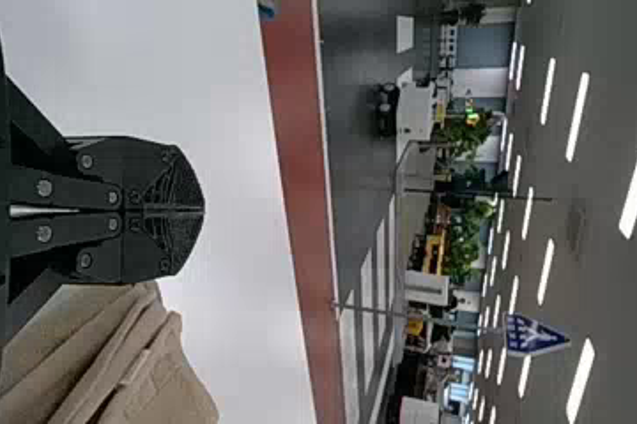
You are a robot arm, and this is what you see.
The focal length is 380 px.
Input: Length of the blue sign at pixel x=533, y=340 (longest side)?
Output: Around 454 mm, longest side.
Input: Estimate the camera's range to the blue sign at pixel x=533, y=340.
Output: Its depth is about 2975 mm.
